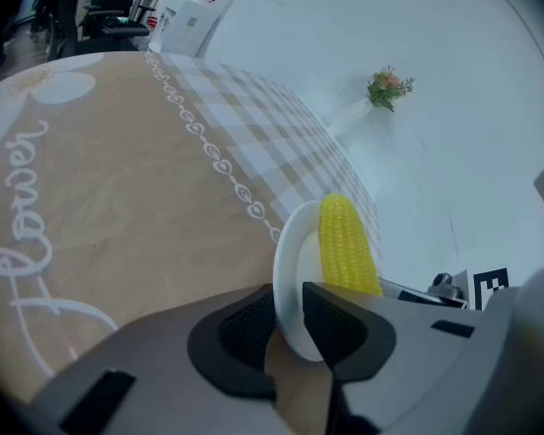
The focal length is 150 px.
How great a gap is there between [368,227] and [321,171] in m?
0.19

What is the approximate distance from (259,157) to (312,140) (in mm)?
220

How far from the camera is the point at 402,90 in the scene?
264 millimetres

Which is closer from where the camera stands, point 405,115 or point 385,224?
point 405,115

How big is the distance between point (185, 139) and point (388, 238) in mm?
870

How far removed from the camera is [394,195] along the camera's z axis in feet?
1.74

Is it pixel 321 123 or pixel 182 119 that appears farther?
pixel 321 123

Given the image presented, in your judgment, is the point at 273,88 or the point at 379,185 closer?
the point at 273,88

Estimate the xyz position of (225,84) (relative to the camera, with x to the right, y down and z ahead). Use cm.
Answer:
(-8.1, -21.5, 18.7)

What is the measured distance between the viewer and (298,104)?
0.41 m

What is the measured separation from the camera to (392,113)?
1.259ft

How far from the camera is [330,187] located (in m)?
0.26

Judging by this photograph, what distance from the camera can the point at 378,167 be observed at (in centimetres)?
51.7

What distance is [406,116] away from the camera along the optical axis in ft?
1.17

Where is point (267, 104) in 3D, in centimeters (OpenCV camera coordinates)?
(-1.3, -22.5, 25.1)

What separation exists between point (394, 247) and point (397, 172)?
403 mm

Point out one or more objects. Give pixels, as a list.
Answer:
- corn (347, 244)

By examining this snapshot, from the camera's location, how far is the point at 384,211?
23.10 inches
